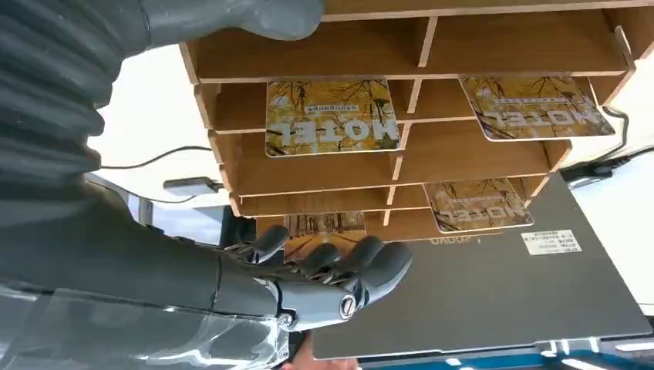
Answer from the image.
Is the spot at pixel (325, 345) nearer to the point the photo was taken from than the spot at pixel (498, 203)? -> No.
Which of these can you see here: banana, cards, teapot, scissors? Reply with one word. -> Cards
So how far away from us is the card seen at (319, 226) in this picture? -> 225 millimeters.
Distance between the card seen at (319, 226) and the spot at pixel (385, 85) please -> 109 millimeters.
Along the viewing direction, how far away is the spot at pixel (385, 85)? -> 149 millimeters.
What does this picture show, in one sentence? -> It shows a dark robotic hand beside a wooden compartment rack holding several HOTEL cards, seen upside down.
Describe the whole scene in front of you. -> A dark grey robotic hand with jointed fingers reaches in from the left, near a wooden rack divided into compartments. Several yellowish-brown cards printed with the word HOTEL stick out of the compartments, and the view appears upside down. Around the rack are a dark grey panel with a white label, some black cables and a bright white background.
